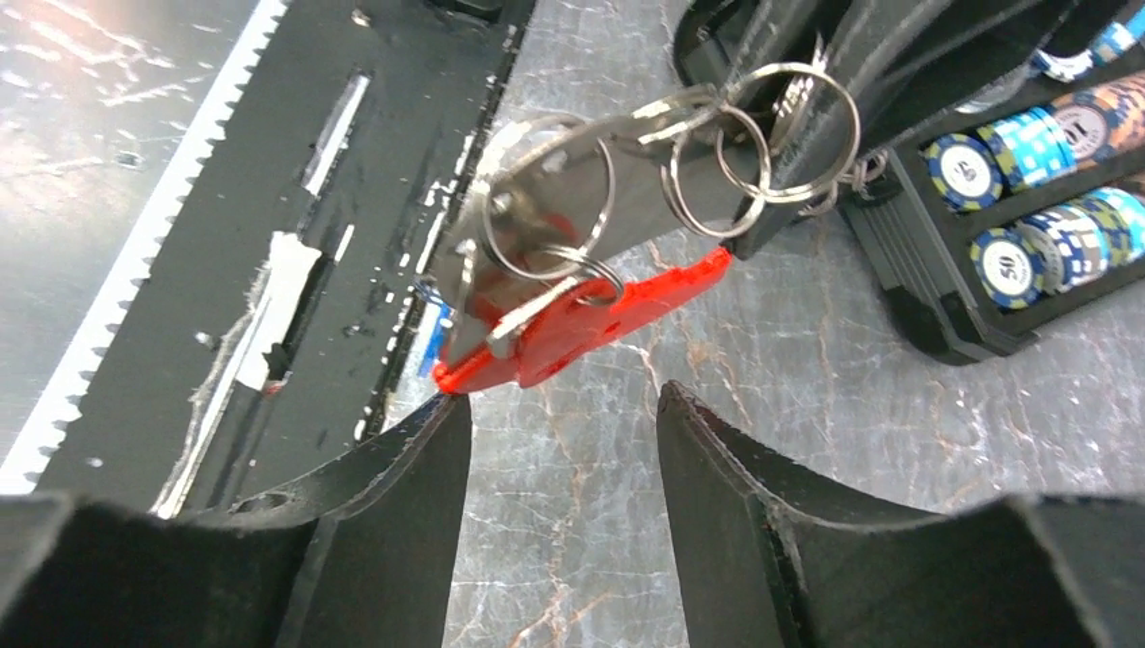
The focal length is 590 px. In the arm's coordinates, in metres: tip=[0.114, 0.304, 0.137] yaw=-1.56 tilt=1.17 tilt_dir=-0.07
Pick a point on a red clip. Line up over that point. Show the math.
Red clip: pixel (574, 327)
Where the gripper would land: (516, 435)
Error right in the image ≈ 0.001 m
Error up in the image ≈ 0.014 m
Image right, in the arm's axes = (cos(yaw), sin(yaw)) = (cos(-1.56), sin(-1.56)) = (0.011, -1.000)
Image up, in the arm's axes = (-sin(yaw), cos(yaw)) = (1.000, 0.011)
Move = error right × image right + error up × image up = 0.001 × (0.011, -1.000) + 0.014 × (1.000, 0.011) = (0.014, -0.001) m
Goal = tip + move = (0.114, 0.304) + (0.014, -0.001) = (0.128, 0.303) m
Distance to move = √(0.014² + (-0.001)²) = 0.014 m
Lined up before moving (within 0.02 m)? 0.014 < 0.02, so yes
